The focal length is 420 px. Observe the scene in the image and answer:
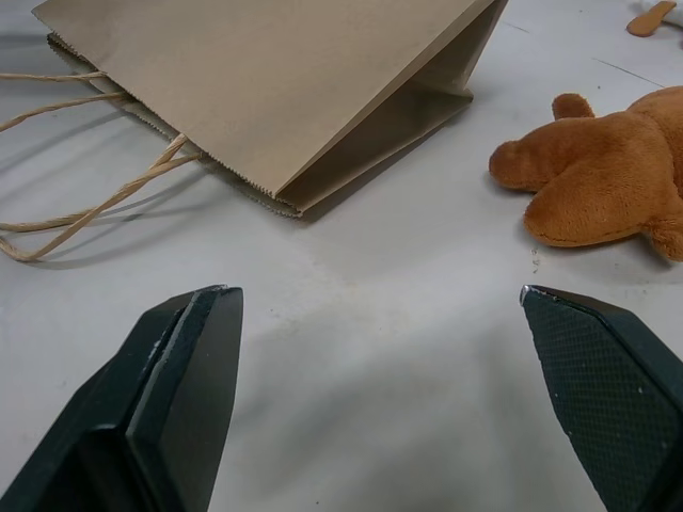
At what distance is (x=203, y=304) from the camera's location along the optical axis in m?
0.08

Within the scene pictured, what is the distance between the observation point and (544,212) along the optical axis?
161 millimetres

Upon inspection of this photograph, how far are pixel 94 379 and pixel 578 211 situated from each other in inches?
6.32

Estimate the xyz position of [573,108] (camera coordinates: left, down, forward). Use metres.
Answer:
(-0.111, -0.069, 0.194)

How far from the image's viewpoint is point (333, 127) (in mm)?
153

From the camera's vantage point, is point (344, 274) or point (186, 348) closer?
point (186, 348)

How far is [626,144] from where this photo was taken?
6.20 inches

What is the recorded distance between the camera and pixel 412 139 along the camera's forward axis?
0.20m

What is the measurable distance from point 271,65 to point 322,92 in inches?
1.26

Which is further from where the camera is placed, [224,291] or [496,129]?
[496,129]

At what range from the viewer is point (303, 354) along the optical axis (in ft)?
0.45

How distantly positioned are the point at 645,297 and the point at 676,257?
20 mm

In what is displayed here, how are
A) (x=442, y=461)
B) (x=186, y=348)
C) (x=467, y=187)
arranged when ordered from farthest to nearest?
(x=467, y=187), (x=442, y=461), (x=186, y=348)

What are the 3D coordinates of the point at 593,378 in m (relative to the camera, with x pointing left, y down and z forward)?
(-0.046, 0.022, 0.074)

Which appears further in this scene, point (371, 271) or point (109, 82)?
point (109, 82)

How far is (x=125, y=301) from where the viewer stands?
149 mm

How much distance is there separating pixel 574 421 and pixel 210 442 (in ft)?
0.22

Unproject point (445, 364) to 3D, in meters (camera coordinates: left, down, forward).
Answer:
(-0.035, 0.035, 0.135)

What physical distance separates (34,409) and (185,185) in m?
0.10

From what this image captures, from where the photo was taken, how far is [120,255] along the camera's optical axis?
0.530 feet

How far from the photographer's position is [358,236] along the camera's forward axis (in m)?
0.17

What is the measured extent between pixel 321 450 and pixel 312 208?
9.6 centimetres

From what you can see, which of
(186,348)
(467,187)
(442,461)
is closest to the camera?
(186,348)
